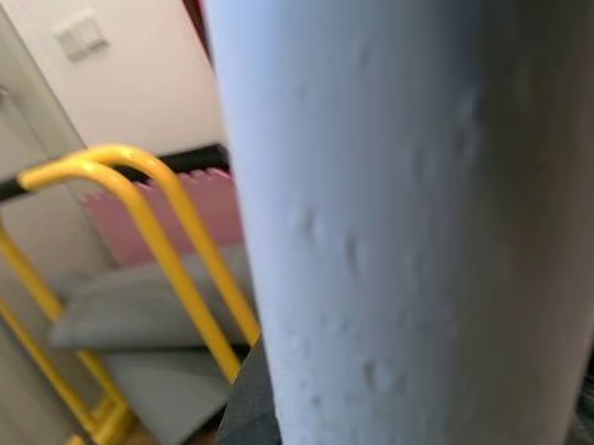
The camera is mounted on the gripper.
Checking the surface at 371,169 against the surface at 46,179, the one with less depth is the surface at 371,169.
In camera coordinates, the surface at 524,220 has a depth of 1.7 in.
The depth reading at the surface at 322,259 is 1.9 in.
